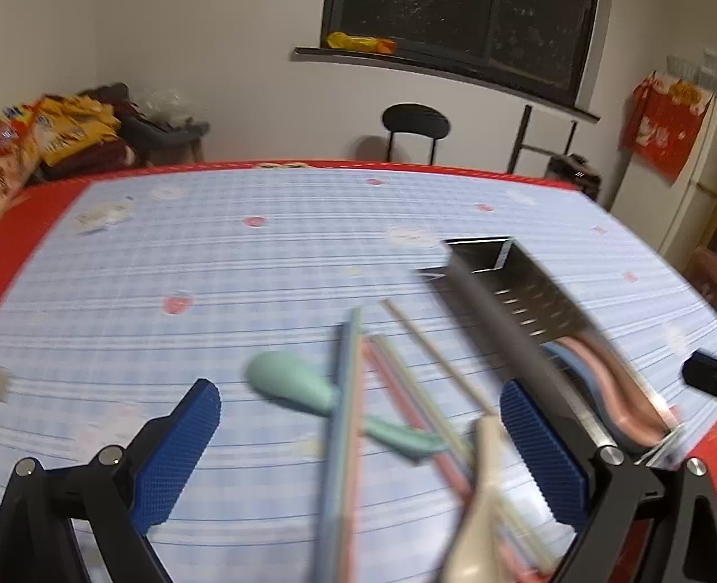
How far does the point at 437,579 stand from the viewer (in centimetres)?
14.4

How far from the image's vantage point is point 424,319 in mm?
311

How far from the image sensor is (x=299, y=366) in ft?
0.769

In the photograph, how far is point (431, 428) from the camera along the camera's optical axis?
22.2 centimetres

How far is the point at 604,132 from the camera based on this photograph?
1.475m

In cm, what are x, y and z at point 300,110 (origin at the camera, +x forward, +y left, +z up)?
(115.7, 21.4, 66.5)

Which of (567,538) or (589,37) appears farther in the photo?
(589,37)

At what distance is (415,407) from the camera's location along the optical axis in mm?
235

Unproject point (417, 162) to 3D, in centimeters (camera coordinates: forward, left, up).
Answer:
(135.3, -24.0, 52.6)

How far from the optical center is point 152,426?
7.9 cm

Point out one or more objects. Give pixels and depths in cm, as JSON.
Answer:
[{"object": "loose chopsticks", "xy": [345, 462], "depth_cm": 19.2}, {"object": "black chair", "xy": [416, 120], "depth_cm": 110.3}, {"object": "tray", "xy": [527, 296], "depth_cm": 35.4}]

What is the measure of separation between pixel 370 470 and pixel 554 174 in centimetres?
151.2

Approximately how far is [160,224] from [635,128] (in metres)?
2.214

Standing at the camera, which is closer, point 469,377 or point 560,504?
point 560,504

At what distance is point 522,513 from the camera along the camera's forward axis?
176 millimetres

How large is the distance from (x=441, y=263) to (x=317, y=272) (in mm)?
141

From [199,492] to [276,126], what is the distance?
125.8 centimetres

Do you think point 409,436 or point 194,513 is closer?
point 194,513
